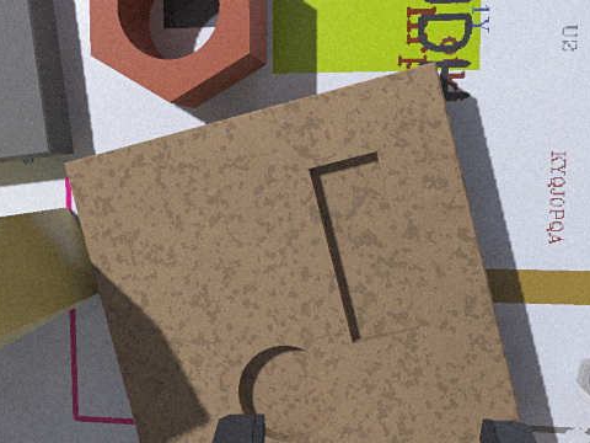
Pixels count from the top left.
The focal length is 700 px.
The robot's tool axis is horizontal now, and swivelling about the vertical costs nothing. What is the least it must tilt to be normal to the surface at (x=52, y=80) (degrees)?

around 0 degrees

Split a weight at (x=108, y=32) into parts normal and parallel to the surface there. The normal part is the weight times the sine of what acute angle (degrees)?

around 90 degrees

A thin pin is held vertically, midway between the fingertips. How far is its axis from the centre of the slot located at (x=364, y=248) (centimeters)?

around 2.4 centimetres

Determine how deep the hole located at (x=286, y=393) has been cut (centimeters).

around 0.4 centimetres

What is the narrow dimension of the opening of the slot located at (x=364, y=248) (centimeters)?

around 1.6 centimetres

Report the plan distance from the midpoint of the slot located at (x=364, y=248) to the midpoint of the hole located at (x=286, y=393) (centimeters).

around 4.1 centimetres

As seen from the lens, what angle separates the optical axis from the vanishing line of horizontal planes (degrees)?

around 79 degrees

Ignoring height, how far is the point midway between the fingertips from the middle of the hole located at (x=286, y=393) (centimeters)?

around 2.7 centimetres

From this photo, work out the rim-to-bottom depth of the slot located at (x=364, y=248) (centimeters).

around 0.4 centimetres

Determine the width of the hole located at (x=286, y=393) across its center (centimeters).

around 2.4 centimetres

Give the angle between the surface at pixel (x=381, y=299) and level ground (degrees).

around 0 degrees

